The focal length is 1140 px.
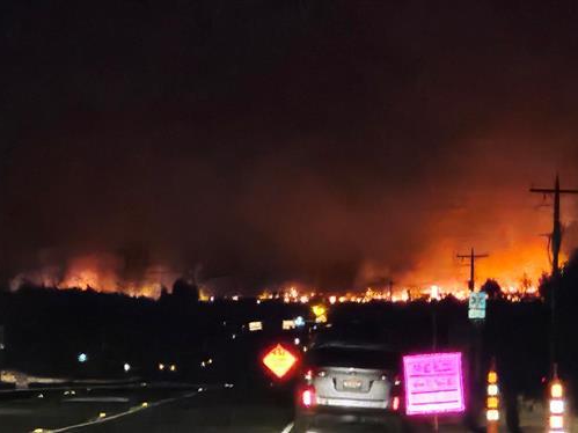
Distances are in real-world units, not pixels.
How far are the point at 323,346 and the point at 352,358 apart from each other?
2.69 feet

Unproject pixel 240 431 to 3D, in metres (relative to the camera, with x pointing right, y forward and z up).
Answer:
(-1.00, 23.24, -4.40)

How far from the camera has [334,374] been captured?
22662 millimetres

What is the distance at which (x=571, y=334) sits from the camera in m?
40.0

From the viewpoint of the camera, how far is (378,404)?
2234 centimetres

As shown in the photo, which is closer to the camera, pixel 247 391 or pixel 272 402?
pixel 272 402

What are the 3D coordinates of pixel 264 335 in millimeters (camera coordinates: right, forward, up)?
(-1450, 67632, -7064)

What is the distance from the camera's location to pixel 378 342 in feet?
84.0

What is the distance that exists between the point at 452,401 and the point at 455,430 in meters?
3.38

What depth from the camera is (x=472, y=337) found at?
3078 centimetres

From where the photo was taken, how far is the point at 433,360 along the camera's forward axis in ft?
68.2

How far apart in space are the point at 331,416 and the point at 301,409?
0.63 meters

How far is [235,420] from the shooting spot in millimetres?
26377

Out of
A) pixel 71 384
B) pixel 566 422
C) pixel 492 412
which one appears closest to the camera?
pixel 492 412

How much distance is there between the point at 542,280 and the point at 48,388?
3580 cm

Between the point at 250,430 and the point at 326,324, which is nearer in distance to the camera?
the point at 250,430

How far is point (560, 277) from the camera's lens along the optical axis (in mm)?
54513

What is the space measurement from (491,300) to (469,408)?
46202mm

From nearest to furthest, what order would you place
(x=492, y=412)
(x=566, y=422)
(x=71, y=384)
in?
(x=492, y=412)
(x=566, y=422)
(x=71, y=384)

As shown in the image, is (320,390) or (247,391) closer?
(320,390)

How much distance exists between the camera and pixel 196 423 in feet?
83.2

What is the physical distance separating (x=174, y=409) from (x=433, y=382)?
1146 centimetres

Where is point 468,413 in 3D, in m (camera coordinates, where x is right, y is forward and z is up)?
(3.91, 25.01, -4.31)
